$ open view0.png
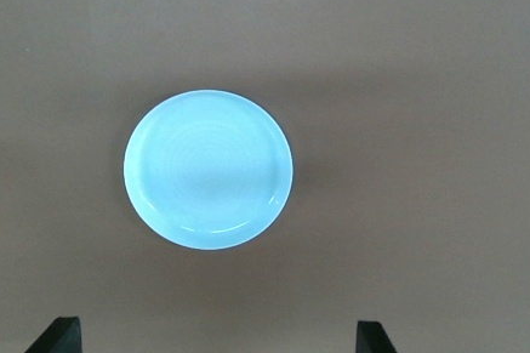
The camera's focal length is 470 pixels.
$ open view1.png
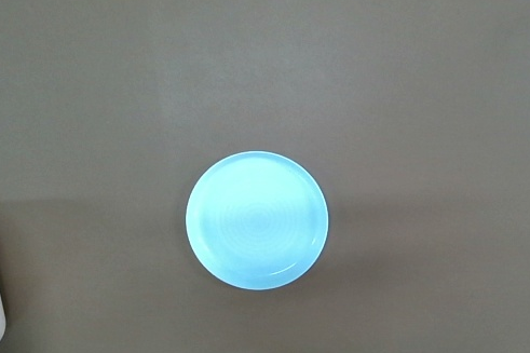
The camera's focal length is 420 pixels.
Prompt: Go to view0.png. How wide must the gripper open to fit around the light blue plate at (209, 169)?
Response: ~18.4 cm

